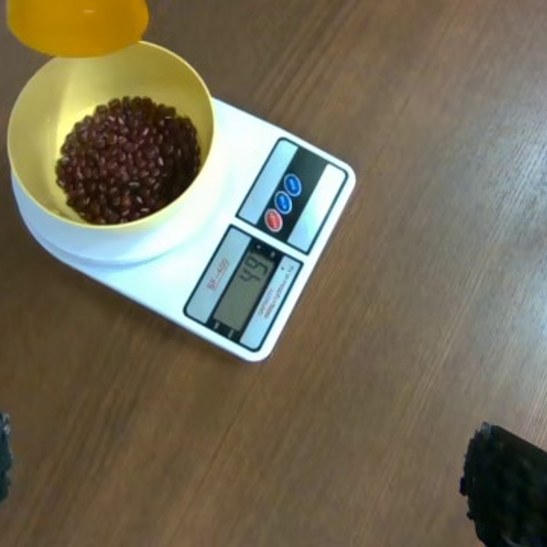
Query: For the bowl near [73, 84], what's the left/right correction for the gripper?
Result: About 10.8 centimetres to the left, I think.
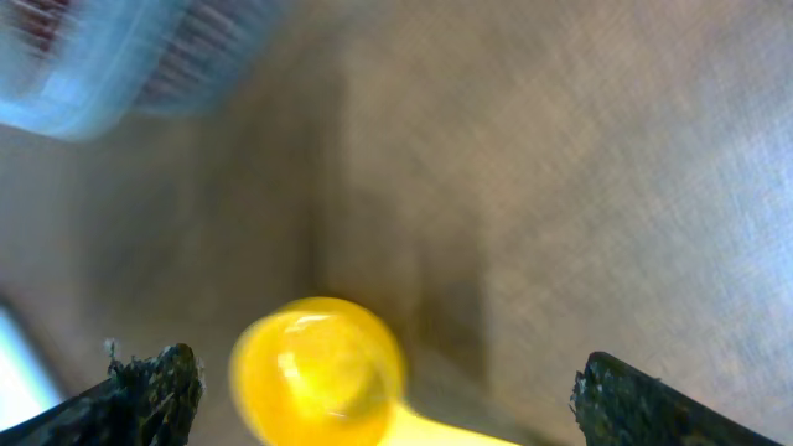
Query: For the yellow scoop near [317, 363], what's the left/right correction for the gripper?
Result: About 3.3 centimetres to the left, I think.
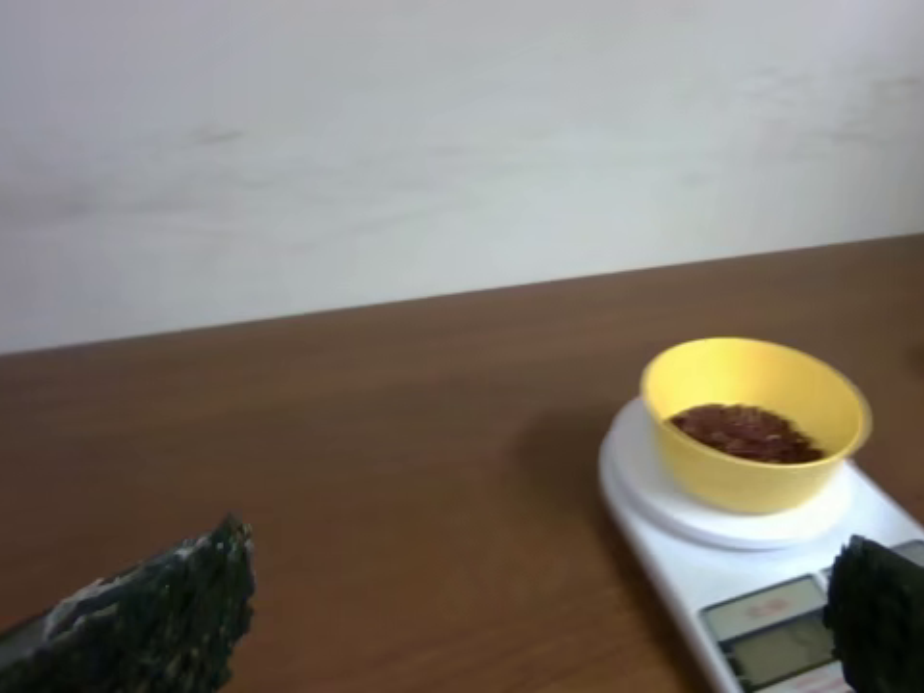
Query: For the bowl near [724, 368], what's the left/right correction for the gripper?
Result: About 11.0 centimetres to the right, I think.
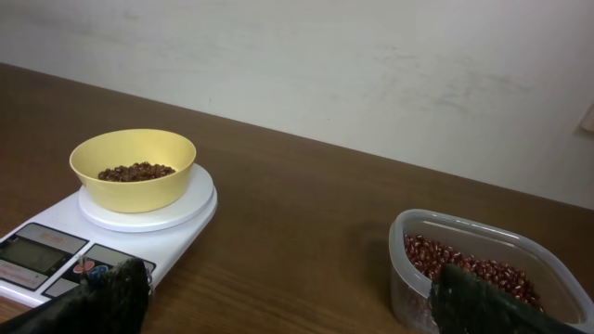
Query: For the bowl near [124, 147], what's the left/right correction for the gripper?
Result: About 20.6 centimetres to the left, I think.
